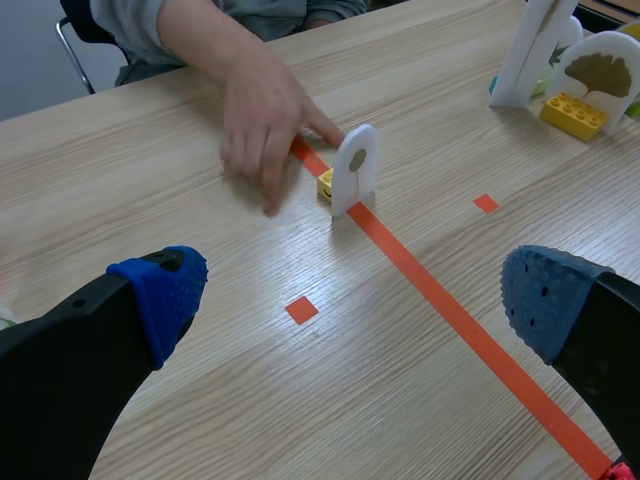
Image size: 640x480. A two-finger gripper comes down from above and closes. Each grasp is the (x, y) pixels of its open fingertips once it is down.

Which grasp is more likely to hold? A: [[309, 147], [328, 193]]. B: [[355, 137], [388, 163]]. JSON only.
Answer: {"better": "B", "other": "misses"}

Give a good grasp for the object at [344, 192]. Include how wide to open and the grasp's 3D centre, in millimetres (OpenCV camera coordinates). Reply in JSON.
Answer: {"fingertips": [[324, 164], [389, 155]], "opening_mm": 58, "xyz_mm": [29, -75, 334]}

